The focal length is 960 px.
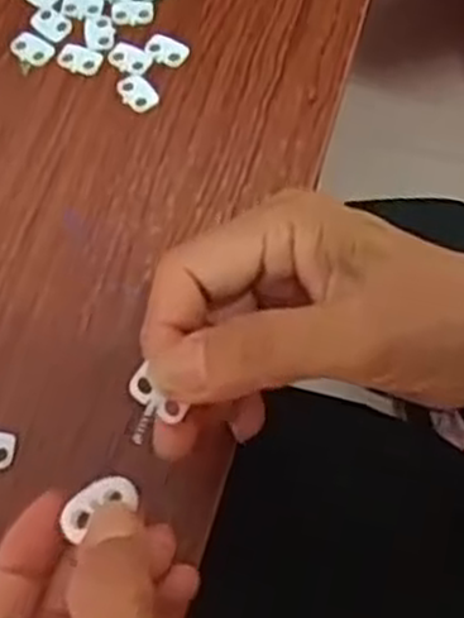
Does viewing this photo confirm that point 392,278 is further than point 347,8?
No

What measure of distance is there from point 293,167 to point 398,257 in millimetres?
123

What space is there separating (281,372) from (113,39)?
21.0cm

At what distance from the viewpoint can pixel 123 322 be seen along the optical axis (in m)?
0.372

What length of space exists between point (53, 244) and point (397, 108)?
707mm

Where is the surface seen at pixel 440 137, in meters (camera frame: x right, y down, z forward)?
(0.222, -0.183, 1.004)

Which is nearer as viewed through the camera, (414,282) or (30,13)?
(414,282)

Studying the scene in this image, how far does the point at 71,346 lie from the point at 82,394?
0.74 inches

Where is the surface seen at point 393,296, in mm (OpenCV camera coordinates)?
(48, -4, 282)

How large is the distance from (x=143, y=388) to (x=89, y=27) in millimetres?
208

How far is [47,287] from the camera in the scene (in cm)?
37.9

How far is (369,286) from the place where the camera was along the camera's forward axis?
0.929 ft

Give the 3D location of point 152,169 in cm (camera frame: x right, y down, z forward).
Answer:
(-3.3, -5.8, 39.9)

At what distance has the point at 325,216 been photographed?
297mm

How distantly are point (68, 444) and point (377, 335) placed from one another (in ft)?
0.434

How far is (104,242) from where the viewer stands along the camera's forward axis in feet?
1.268

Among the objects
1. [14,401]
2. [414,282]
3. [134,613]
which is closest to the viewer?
[134,613]

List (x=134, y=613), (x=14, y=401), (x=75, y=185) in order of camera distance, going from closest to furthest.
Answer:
(x=134, y=613) → (x=14, y=401) → (x=75, y=185)

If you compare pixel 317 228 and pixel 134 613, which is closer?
pixel 134 613

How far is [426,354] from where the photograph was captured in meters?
0.282

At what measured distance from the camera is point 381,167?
971mm

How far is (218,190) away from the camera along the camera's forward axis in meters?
0.397

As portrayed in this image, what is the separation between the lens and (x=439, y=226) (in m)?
0.946
